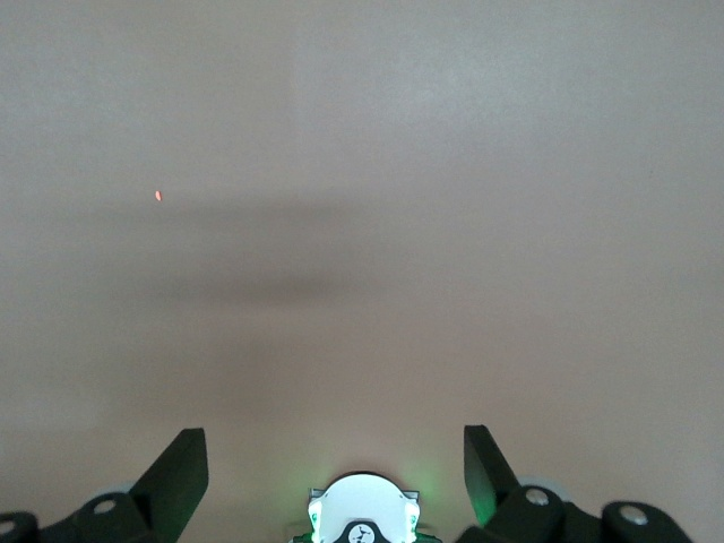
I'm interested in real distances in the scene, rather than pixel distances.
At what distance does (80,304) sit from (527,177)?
2.222 ft

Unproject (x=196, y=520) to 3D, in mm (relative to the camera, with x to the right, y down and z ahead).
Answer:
(-303, 445, 779)

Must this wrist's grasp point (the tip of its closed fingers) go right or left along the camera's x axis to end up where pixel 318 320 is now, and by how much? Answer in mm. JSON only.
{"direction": "left", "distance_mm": 58}

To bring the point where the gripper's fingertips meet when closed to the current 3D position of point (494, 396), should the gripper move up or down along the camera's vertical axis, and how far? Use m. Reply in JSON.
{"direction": "down", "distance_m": 0.133}

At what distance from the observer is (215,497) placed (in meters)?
0.761

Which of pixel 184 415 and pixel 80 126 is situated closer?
pixel 80 126

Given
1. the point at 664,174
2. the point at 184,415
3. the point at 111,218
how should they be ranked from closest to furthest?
1. the point at 664,174
2. the point at 111,218
3. the point at 184,415

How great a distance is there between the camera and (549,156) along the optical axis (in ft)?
1.883

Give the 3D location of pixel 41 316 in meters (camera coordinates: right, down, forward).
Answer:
(-0.498, 0.066, 0.668)

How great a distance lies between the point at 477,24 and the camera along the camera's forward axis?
53.0cm

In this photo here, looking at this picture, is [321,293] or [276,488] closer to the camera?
[321,293]

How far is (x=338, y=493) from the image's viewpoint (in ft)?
2.351

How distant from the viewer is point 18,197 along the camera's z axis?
2.010 feet

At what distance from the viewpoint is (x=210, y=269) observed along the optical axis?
636 mm

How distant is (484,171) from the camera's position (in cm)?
58.2

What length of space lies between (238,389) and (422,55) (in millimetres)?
553

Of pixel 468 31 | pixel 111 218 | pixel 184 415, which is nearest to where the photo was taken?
pixel 468 31

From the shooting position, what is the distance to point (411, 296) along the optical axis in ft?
2.093

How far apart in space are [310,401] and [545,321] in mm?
381

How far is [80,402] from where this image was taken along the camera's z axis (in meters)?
0.712

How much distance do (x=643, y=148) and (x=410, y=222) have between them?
0.318 metres

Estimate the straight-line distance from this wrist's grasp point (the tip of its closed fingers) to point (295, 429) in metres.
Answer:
0.592

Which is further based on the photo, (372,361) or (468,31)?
(372,361)

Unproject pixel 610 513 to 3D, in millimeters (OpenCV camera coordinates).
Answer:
(55, 54, 97)

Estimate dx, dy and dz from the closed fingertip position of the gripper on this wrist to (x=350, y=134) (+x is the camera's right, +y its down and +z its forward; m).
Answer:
(-0.009, -0.242, 0.409)

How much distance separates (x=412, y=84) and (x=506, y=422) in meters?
0.526

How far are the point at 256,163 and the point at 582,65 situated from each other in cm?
43.4
